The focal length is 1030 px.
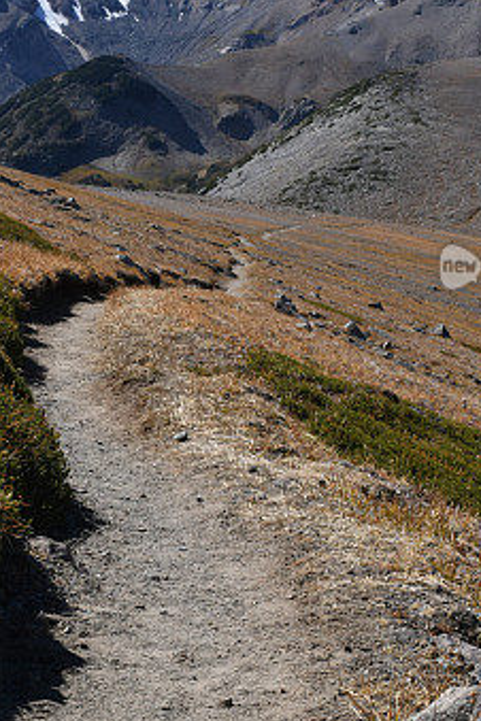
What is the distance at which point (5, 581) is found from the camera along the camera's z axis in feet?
39.3

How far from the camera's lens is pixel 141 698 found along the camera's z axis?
406 inches

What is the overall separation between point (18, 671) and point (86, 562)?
3.30m

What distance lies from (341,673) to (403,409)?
1627cm

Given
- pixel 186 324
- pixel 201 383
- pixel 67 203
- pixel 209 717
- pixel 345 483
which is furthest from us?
pixel 67 203

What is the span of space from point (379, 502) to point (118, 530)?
4.14 meters

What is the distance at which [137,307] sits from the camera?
98.2ft

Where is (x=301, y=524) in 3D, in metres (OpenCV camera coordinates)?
(0.84, 2.28, 14.85)

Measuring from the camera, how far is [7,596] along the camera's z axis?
38.5 feet

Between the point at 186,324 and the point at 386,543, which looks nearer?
the point at 386,543

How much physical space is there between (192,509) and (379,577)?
13.4 feet

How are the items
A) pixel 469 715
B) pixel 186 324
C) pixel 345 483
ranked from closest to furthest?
pixel 469 715 < pixel 345 483 < pixel 186 324

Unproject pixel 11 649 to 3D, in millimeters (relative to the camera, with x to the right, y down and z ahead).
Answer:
(-2322, 2907, 10705)

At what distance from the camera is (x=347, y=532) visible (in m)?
14.5

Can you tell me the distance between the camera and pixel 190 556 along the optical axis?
1435 cm

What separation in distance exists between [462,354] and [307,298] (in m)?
9.01

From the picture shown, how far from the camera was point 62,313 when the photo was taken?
31.4 m

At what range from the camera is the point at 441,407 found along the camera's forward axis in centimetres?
3217

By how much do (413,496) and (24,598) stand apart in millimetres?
8037

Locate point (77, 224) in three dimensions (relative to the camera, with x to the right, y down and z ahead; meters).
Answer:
(-9.20, -7.71, 57.67)

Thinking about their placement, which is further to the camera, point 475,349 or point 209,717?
point 475,349

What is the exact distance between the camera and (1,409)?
47.2ft

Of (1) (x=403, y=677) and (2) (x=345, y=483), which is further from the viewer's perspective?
(2) (x=345, y=483)
